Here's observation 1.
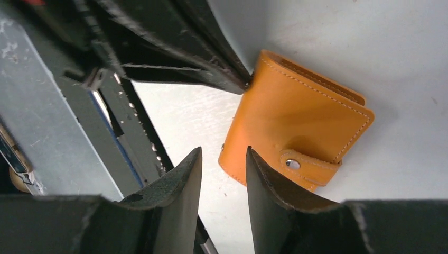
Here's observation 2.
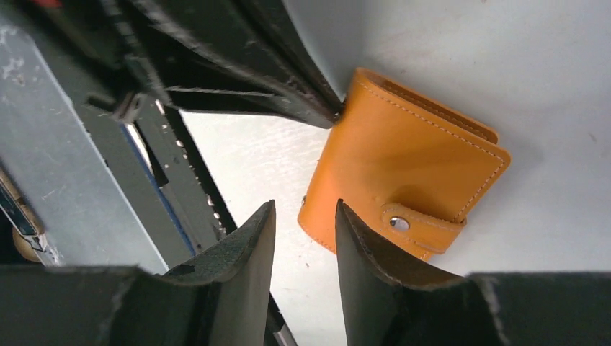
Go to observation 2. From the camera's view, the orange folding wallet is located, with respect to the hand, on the right.
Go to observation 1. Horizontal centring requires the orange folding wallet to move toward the left.
